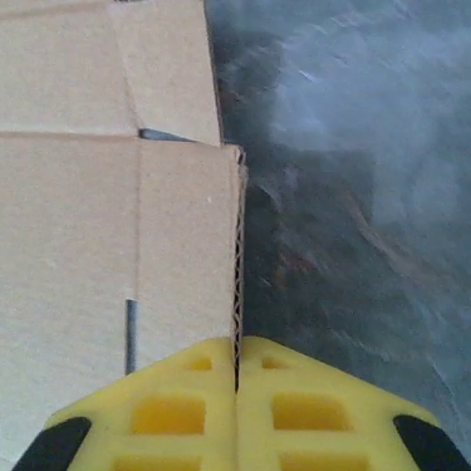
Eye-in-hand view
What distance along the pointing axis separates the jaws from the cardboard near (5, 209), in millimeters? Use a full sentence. The along-axis distance from the fingertips to the cardboard near (5, 209) works out to 81 mm.
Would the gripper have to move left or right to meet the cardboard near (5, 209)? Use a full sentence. For alignment with the cardboard near (5, 209), the direction of travel is left.
